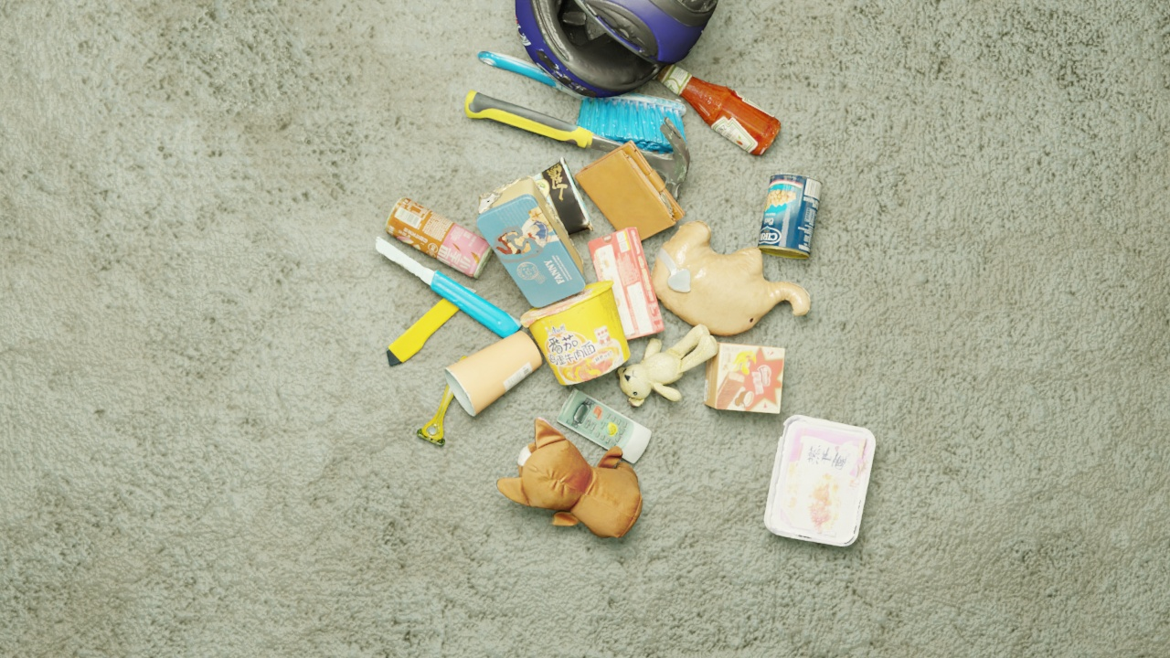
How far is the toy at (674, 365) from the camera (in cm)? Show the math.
Edge pixels: (629, 403), (708, 329)
Actual size across the line of sight: about 15.3 cm
Size in the image = sqrt((708 - 629)^2 + (403 - 329)^2) = 108 px
Focal length: about 840 px
Depth = focal length * actual size / size in the image = 840 * 15.3 / 108 = 119.0 cm
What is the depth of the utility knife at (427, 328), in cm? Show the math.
Edge pixels: (389, 364), (456, 305)
Actual size across the line of sight: about 12.8 cm
Size in the image = sqrt((456 - 389)^2 + (364 - 305)^2) = 89 px
Depth = focal length * actual size / size in the image = 840 * 12.8 / 89 = 120.8 cm
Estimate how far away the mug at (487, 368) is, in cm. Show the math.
Edge pixels: (454, 396), (531, 338)
Actual size across the line of sight: about 13.5 cm
Size in the image = sqrt((531 - 454)^2 + (396 - 338)^2) = 96 px
Depth = focal length * actual size / size in the image = 840 * 13.5 / 96 = 118.1 cm
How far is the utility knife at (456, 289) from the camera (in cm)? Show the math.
Edge pixels: (376, 238), (515, 332)
Actual size across the line of sight: about 23.7 cm
Size in the image = sqrt((515 - 376)^2 + (332 - 238)^2) = 168 px
Depth = focal length * actual size / size in the image = 840 * 23.7 / 168 = 118.5 cm
